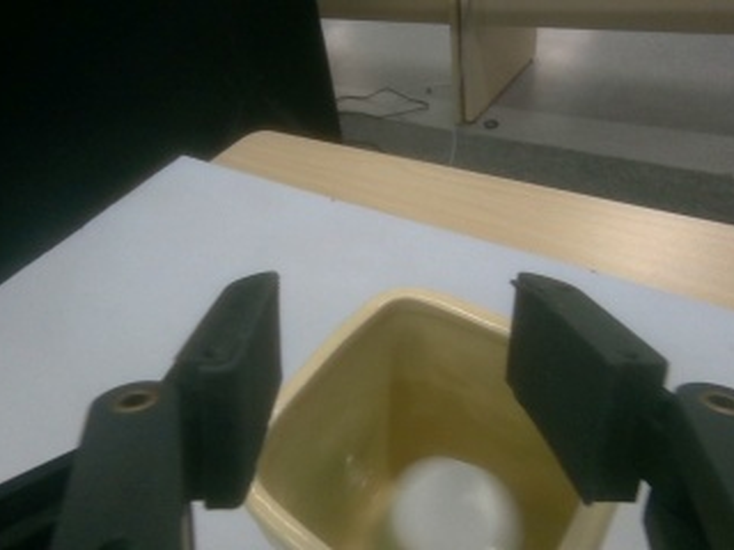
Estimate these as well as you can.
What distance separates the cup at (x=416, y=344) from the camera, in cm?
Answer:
approx. 17.2 cm
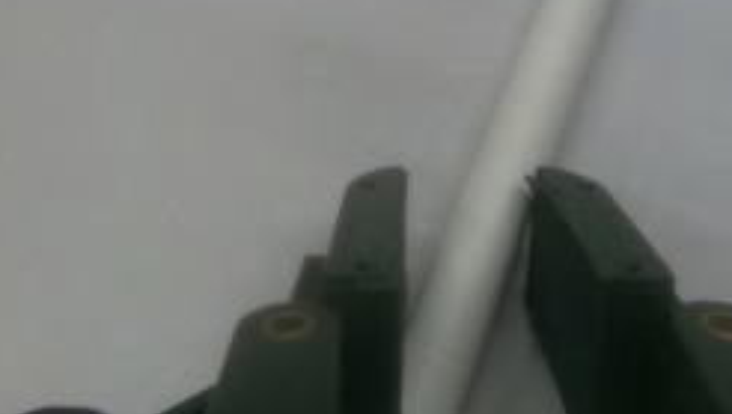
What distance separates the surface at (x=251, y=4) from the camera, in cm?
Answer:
approx. 13.3 cm
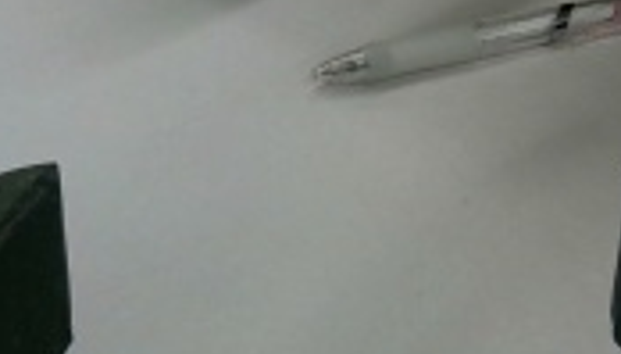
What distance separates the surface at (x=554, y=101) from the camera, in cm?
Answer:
approx. 24.0 cm
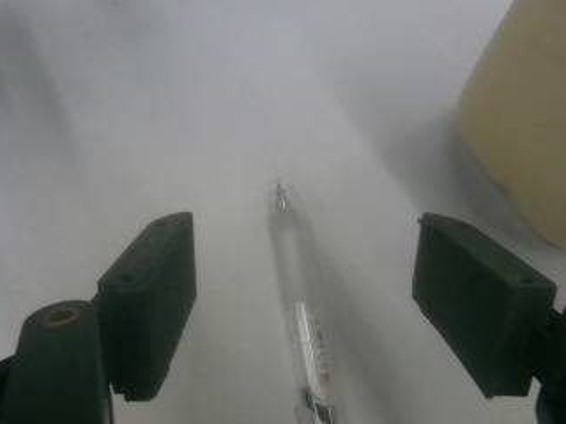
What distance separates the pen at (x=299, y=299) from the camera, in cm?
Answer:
approx. 15.7 cm
